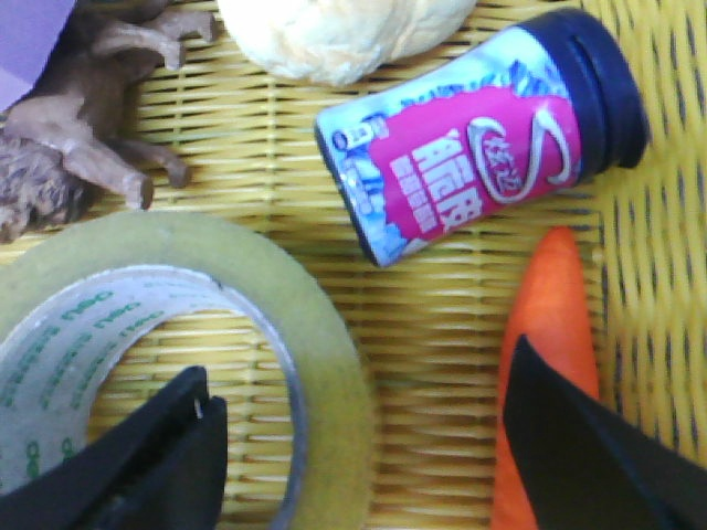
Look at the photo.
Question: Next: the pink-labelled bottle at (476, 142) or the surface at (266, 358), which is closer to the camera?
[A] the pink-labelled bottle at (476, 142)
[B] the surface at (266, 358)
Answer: [A]

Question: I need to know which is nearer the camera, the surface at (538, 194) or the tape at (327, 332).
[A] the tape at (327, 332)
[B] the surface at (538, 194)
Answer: [A]

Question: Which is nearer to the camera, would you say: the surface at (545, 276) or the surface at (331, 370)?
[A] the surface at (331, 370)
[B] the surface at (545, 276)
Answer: [A]

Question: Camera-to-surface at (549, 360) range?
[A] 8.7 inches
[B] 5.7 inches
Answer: [B]

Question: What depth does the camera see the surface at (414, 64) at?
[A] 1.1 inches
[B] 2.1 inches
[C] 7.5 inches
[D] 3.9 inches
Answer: [C]

